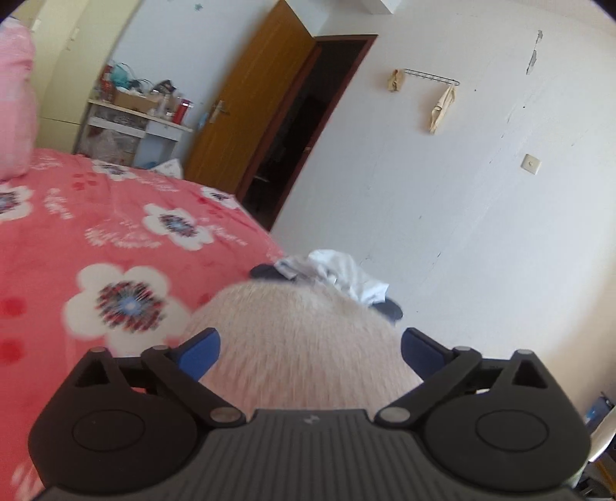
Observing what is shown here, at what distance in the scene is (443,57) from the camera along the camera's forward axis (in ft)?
4.50

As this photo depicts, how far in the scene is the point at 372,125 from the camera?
1.77m

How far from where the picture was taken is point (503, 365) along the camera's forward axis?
79 mm

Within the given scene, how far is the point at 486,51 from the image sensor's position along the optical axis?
3.819 ft

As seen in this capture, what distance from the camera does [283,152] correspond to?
3086mm

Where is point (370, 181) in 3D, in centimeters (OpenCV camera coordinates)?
(38.6, -53.9, 176.1)

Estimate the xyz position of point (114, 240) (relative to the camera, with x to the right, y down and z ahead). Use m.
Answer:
(-0.458, -0.061, 0.564)

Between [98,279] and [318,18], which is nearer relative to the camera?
[98,279]

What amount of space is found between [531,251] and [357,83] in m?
1.70

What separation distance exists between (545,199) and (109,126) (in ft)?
8.76

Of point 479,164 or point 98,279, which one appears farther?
point 479,164

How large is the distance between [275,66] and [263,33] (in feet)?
1.25

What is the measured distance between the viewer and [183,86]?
1.93m

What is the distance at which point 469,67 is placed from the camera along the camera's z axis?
125.5 centimetres

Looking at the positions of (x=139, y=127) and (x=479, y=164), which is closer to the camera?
(x=479, y=164)

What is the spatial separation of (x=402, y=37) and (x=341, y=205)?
4.724ft

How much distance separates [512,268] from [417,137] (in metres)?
0.94

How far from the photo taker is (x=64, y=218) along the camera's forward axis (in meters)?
0.51

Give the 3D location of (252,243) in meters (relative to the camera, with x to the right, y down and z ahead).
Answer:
(-0.196, -0.078, 0.984)

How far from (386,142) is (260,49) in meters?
1.33

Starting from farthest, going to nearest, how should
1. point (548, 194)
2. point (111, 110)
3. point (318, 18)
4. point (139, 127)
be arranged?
point (318, 18)
point (139, 127)
point (111, 110)
point (548, 194)

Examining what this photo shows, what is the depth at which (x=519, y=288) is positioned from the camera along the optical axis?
44.37 inches

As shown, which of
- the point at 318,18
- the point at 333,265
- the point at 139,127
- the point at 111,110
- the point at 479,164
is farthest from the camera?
the point at 318,18
